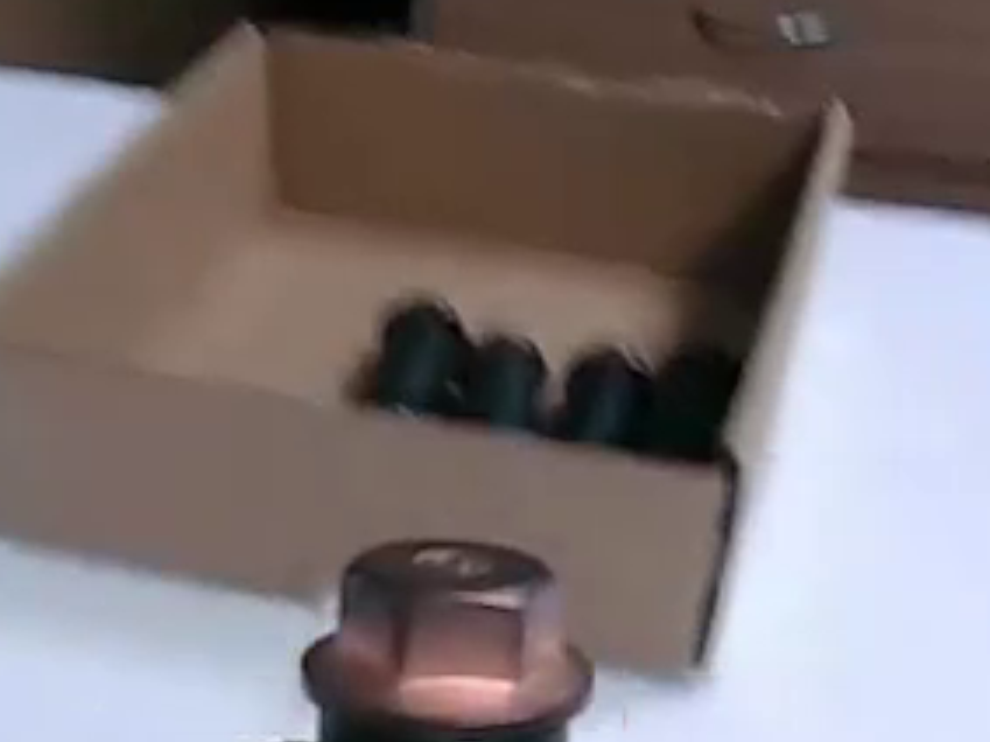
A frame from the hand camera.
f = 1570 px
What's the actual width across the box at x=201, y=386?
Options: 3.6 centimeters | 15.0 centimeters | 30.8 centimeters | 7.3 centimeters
15.0 centimeters
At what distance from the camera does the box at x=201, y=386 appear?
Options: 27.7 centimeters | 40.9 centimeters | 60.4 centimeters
27.7 centimeters
